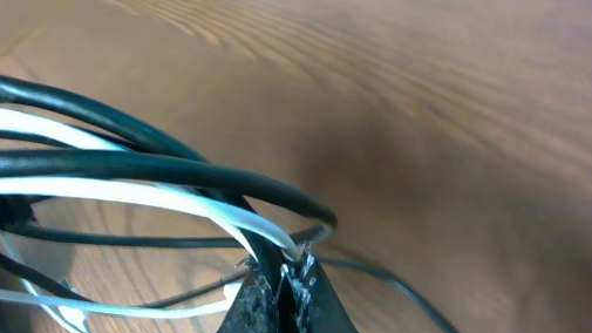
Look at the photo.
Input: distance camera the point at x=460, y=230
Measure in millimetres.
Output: around 278 mm
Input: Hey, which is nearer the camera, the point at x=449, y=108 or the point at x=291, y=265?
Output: the point at x=291, y=265
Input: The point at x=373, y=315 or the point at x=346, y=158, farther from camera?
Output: the point at x=346, y=158
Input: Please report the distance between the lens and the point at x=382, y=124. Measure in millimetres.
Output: around 344 mm
